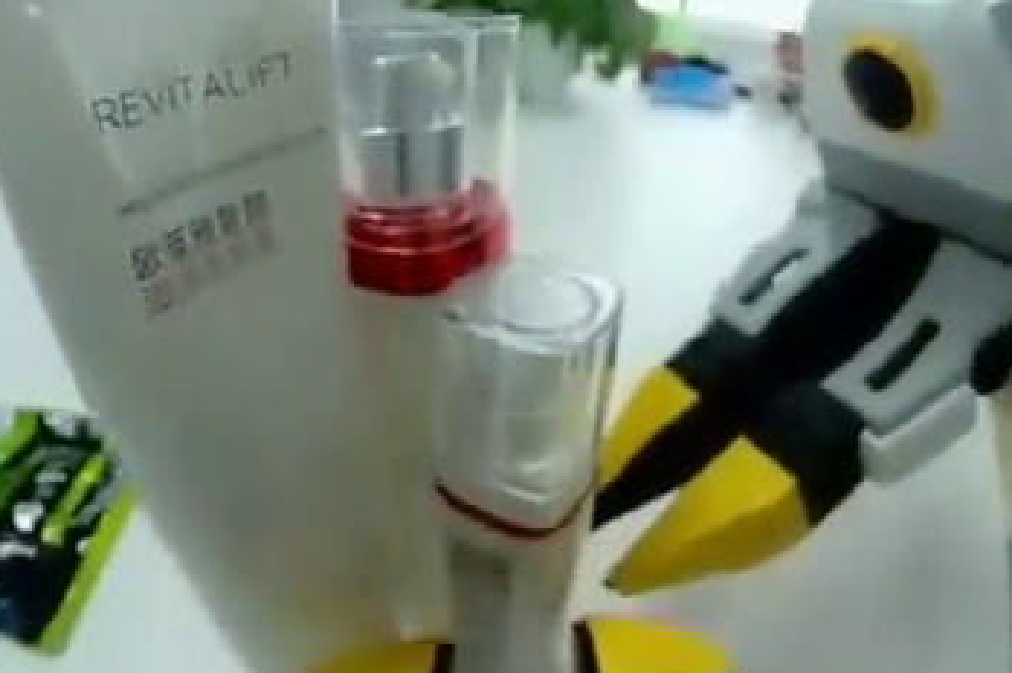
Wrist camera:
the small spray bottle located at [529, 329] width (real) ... 3.0 centimeters
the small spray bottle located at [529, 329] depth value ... 9.6 centimeters
